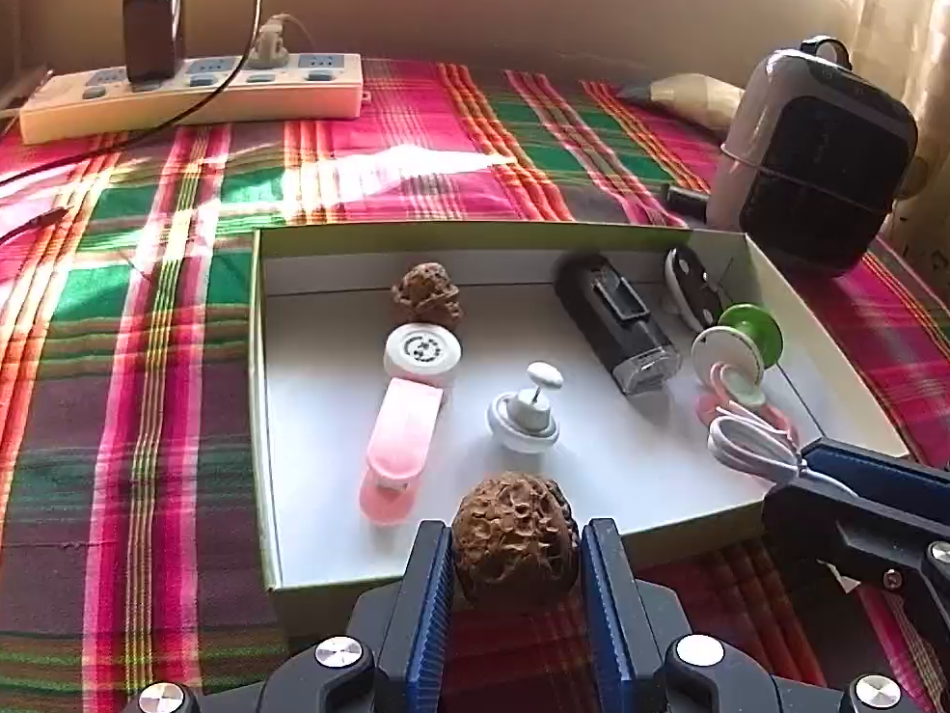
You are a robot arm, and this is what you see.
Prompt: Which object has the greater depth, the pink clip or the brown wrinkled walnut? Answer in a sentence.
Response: I'd go with the pink clip.

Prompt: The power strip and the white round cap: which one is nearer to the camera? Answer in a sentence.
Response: That would be the white round cap.

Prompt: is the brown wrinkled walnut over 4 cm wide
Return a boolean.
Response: False

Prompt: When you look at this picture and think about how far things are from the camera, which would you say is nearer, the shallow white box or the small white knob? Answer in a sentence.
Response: That's the small white knob.

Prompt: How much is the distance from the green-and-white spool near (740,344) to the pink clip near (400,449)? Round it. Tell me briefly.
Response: About 15 cm apart.

